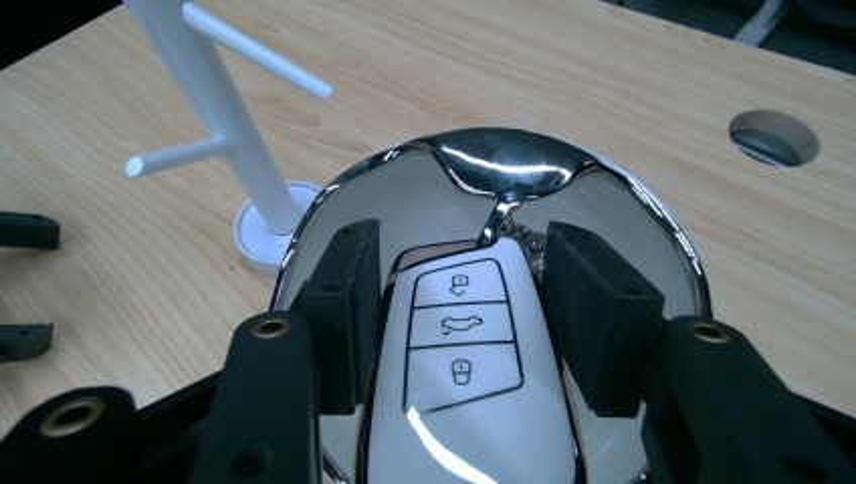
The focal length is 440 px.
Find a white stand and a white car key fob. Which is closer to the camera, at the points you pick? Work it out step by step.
White stand: at (182, 29), depth ≈ 14.8 cm
White car key fob: at (467, 418), depth ≈ 8.0 cm
Compare the depths: 8.0 < 14.8
Answer: white car key fob
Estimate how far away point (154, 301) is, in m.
0.25
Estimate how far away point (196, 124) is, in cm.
32.3
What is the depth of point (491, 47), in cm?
34.2
